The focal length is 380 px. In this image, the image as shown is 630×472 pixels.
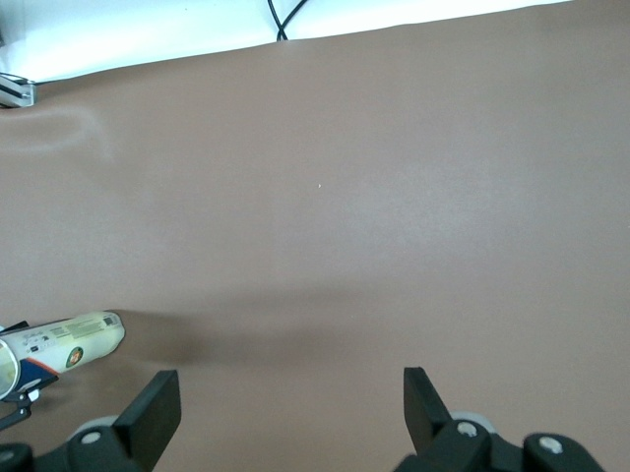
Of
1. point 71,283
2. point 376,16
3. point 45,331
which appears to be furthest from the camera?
point 71,283

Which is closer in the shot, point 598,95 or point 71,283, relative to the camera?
point 598,95

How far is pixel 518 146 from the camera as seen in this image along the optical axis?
571 millimetres

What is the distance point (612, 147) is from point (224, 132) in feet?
1.943

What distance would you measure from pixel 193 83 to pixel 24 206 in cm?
36.7

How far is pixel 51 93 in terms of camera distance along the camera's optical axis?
66.0 centimetres

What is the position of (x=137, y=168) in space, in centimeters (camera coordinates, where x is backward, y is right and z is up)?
(-63.8, -30.3, 11.6)

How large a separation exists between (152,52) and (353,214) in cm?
44.1

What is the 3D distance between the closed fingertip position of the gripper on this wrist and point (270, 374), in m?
0.470

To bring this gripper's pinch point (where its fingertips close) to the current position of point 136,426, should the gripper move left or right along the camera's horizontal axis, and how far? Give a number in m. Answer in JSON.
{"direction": "left", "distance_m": 0.044}

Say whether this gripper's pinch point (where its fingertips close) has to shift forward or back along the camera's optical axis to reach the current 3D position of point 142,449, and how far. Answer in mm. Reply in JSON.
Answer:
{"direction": "back", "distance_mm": 47}

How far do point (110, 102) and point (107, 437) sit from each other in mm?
682

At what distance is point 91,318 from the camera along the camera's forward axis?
56.9 cm

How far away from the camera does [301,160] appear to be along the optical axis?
0.607m

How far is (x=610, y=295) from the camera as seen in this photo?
1.805 feet

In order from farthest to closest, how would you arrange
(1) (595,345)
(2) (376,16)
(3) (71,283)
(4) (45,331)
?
(3) (71,283), (2) (376,16), (1) (595,345), (4) (45,331)

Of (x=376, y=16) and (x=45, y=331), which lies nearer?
(x=45, y=331)

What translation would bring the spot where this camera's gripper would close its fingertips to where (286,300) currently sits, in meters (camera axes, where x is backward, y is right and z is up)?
(-0.439, -0.037, -0.040)

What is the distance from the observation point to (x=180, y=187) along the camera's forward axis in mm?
628

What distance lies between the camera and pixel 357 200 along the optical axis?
0.596m

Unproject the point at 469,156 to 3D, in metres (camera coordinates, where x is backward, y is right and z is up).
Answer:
(-0.579, 0.232, 0.123)

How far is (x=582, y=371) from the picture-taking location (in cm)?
55.2

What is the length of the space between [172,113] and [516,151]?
0.552m

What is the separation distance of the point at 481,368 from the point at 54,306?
0.704m

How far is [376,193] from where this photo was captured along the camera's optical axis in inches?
23.34

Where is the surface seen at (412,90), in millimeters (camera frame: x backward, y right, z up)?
(-591, 149, 229)
